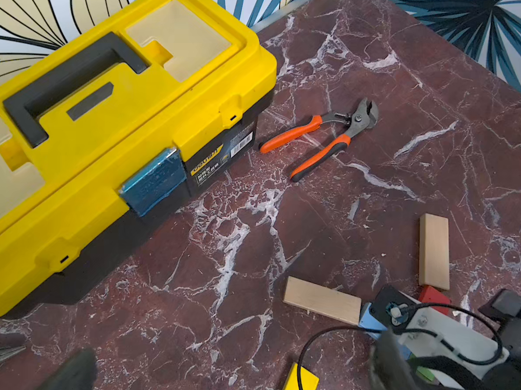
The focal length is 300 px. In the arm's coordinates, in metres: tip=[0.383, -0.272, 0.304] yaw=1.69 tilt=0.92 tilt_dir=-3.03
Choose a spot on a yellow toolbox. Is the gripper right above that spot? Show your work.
Yellow toolbox: pixel (38, 185)
Where the gripper would land: (230, 349)
Error right in the picture ≈ -0.157 m
Error up in the picture ≈ 0.117 m
Picture right, in the arm's axes = (cos(yaw), sin(yaw)) = (cos(1.69), sin(1.69)) = (-0.119, 0.993)
Picture up, in the arm's axes = (-sin(yaw), cos(yaw)) = (-0.993, -0.119)
Move = error right × picture right + error up × picture up = -0.157 × (-0.119, 0.993) + 0.117 × (-0.993, -0.119) = (-0.097, -0.170) m
Target = tip + move = (0.383, -0.272) + (-0.097, -0.170) = (0.286, -0.442) m
Distance to move = √((-0.097)² + (-0.170)²) = 0.196 m
Lined up (within 0.02 m)? 0.196 ≥ 0.02, so no
